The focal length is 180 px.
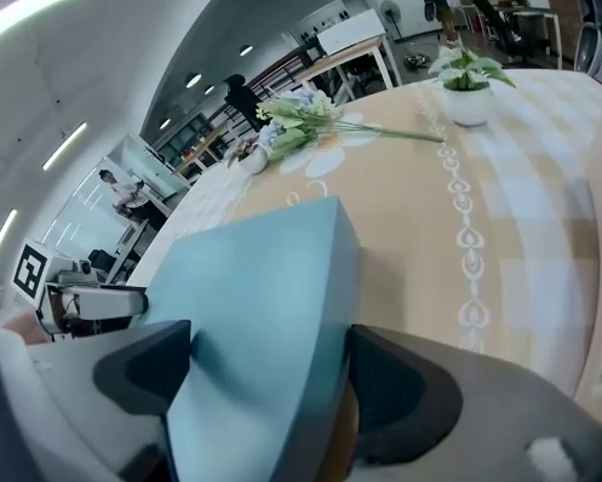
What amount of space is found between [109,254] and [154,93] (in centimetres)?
376.3

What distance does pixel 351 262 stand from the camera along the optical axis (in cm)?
12.2

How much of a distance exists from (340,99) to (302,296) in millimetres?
2984

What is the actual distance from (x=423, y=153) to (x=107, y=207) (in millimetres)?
5486

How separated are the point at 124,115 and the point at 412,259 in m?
5.71

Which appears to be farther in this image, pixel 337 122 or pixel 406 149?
pixel 337 122

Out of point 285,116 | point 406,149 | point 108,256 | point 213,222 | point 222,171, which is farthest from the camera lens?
point 108,256

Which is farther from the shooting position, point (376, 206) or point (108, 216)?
point (108, 216)

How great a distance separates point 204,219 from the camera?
0.38 m

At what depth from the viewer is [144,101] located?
226.9 cm

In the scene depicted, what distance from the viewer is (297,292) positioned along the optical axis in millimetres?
87

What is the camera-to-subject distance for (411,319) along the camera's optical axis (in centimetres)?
10.6

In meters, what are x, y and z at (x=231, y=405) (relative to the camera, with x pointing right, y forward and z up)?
(-0.027, 0.061, -0.072)

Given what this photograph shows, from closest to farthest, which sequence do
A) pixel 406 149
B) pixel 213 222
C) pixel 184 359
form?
1. pixel 184 359
2. pixel 406 149
3. pixel 213 222

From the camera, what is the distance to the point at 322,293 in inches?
3.24

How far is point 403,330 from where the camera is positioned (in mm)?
105

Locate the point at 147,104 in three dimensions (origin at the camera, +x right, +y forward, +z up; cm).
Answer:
(-300.5, 235.6, 281.7)

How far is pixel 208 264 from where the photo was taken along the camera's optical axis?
0.14 meters

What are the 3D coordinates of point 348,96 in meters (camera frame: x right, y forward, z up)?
(0.754, 2.239, 2.067)

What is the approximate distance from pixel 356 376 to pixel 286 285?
5.7cm

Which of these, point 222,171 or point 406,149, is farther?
point 222,171

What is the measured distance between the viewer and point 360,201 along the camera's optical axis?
181 millimetres
